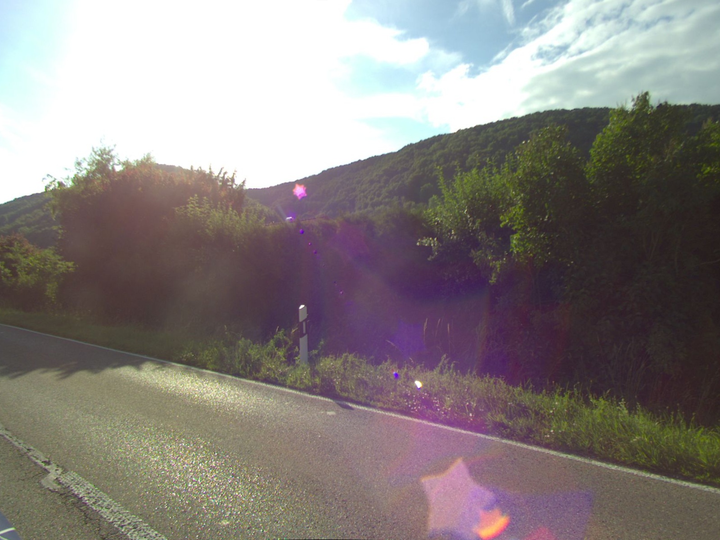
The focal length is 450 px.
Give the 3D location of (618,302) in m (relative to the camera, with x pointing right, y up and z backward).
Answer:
(3.42, -0.41, -6.25)

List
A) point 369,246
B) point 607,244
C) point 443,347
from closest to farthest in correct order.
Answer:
point 607,244, point 443,347, point 369,246

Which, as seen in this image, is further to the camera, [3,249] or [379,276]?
[3,249]

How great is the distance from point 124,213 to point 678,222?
716 inches

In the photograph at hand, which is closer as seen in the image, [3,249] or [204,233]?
[204,233]

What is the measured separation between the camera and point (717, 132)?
21.2 feet

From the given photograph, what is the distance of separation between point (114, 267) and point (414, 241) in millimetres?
13605

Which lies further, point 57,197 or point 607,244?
point 57,197

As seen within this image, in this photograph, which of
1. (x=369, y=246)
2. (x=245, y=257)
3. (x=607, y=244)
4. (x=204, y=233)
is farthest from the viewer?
(x=204, y=233)

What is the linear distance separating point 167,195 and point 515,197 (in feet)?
52.3

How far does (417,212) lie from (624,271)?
512cm

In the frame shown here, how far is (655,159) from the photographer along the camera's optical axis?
6.78 m

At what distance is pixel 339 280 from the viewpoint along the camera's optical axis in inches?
446

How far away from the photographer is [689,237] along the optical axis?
6.30 meters

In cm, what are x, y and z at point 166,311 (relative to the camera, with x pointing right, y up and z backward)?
(-757, -158, -1701)

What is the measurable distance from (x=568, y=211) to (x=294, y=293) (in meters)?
8.04

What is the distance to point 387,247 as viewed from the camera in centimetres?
1054

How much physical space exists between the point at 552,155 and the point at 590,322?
9.14 feet

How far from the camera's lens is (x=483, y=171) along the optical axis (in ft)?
31.0

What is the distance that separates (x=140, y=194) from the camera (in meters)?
18.7

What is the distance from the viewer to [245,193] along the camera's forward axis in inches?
1038

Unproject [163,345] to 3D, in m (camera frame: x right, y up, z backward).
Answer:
(-4.14, -1.55, -9.17)

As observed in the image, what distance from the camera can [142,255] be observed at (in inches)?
681
